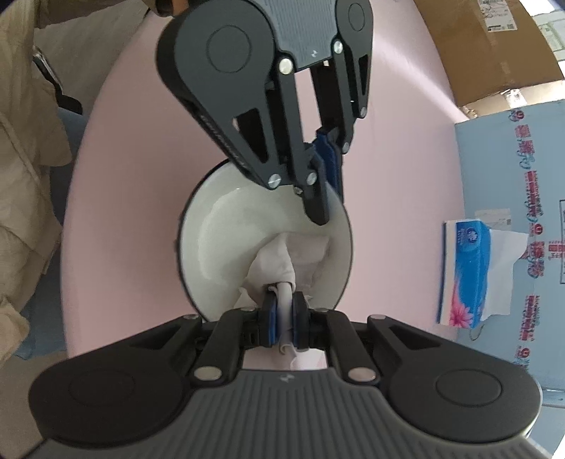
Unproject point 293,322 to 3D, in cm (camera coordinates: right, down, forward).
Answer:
(0.4, 3.9, 11.3)

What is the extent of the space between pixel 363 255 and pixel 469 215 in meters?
0.291

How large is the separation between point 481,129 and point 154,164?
505mm

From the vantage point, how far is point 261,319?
10.4cm

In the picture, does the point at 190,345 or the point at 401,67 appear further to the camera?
the point at 401,67

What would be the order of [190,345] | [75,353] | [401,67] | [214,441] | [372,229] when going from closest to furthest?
[214,441]
[190,345]
[75,353]
[372,229]
[401,67]

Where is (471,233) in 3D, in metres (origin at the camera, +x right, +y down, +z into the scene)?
(0.253, 0.000, 0.291)

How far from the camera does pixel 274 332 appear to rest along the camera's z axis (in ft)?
0.343

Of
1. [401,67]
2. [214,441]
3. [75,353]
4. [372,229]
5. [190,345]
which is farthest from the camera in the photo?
[401,67]

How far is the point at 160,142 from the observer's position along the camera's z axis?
0.154 meters

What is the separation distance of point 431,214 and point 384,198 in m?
0.109

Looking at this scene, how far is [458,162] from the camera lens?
0.392m

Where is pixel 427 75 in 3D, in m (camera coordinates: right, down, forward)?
(0.264, -0.294, 0.367)

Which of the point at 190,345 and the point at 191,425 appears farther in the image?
the point at 190,345

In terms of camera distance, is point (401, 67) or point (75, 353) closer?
point (75, 353)

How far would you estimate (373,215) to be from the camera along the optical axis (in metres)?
0.254

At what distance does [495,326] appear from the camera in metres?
0.311

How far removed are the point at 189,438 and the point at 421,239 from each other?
1.087ft

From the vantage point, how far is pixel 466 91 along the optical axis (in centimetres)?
39.1

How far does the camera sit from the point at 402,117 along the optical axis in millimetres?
299

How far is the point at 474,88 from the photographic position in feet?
1.220

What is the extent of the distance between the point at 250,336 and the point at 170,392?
0.182 ft

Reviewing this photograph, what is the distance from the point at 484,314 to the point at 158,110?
47.0 centimetres
